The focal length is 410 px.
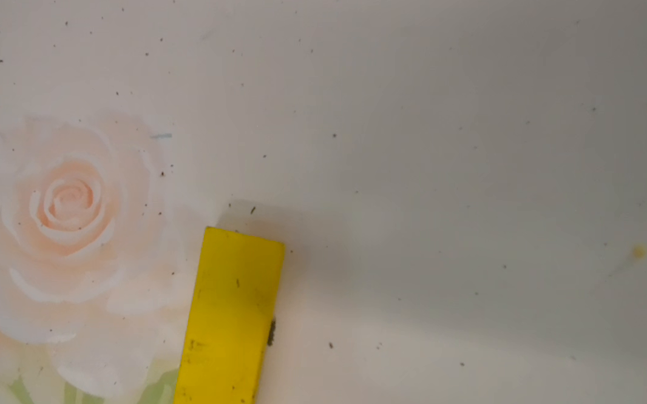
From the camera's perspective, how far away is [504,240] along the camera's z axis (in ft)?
0.543

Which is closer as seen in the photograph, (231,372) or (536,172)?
(231,372)

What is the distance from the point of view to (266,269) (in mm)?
150

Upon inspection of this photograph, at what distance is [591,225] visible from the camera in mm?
167

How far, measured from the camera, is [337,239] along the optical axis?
0.163m

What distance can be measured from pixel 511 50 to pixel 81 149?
0.569 ft

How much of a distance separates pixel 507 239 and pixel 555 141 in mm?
36

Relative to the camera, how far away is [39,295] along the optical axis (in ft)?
0.513

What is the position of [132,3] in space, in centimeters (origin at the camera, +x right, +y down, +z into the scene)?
(-8.3, -8.0, 17.0)

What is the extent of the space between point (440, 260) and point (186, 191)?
102 millimetres

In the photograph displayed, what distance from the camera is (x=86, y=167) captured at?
0.163 metres

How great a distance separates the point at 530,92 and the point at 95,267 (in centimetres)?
18.1

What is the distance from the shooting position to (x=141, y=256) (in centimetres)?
16.0

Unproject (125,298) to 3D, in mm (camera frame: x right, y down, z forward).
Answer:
(-84, 38, 158)

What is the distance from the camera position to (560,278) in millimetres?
165

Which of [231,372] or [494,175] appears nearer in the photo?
[231,372]

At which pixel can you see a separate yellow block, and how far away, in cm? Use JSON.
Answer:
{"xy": [225, 359], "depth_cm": 14.6}
